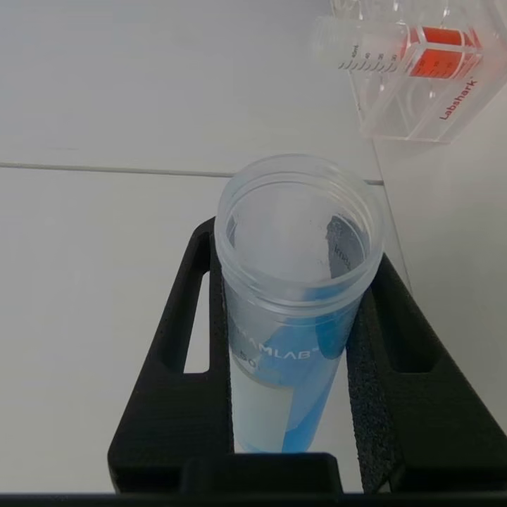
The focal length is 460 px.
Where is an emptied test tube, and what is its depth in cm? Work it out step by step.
Pixel: (374, 46)
Endpoints: (312, 40), (480, 57)
Span in pixels = sqrt((480 - 312)^2 + (57 - 40)^2) = 169 px
Real span ≈ 10.8 cm
Distance from the camera = focal length * real span / span in pixels = 460 * 10.8 / 169 = 29.4 cm
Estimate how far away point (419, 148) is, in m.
0.401
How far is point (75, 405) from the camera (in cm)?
31.7
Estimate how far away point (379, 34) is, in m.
0.281
